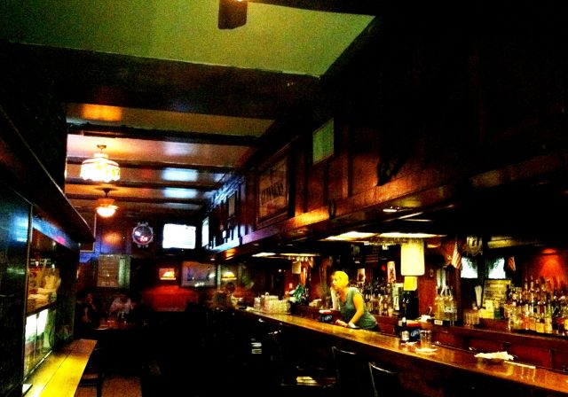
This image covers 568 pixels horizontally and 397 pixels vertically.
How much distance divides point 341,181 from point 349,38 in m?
1.30

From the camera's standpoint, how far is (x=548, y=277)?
7.50m

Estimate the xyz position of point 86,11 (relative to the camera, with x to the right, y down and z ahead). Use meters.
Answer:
(-1.41, -1.34, 3.96)

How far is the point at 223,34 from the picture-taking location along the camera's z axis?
429 centimetres

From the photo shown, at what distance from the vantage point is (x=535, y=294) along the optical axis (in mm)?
7133

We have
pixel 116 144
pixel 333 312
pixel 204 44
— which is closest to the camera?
pixel 204 44

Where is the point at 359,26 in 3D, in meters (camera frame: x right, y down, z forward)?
(0.58, -1.31, 4.21)

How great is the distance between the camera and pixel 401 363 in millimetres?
4871

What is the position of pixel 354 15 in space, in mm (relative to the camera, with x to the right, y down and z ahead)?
(512, -1331, 4020)

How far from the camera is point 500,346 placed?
677 centimetres

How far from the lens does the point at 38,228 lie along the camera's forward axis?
183 inches

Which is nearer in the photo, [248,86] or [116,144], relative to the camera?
[248,86]

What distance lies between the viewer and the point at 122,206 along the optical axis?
1423cm

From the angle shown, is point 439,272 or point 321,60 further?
point 439,272

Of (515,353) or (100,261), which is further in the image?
(100,261)

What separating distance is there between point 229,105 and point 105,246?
11.2 meters

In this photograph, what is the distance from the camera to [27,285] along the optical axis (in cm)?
408

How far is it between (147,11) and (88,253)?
41.2 ft

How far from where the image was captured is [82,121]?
22.2 feet

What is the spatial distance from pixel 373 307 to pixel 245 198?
304 centimetres

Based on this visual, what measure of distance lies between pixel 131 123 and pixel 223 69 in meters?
2.41

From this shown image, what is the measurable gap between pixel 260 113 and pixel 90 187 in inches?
261

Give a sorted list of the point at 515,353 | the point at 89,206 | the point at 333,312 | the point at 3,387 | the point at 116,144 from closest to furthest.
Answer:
the point at 3,387
the point at 515,353
the point at 116,144
the point at 333,312
the point at 89,206
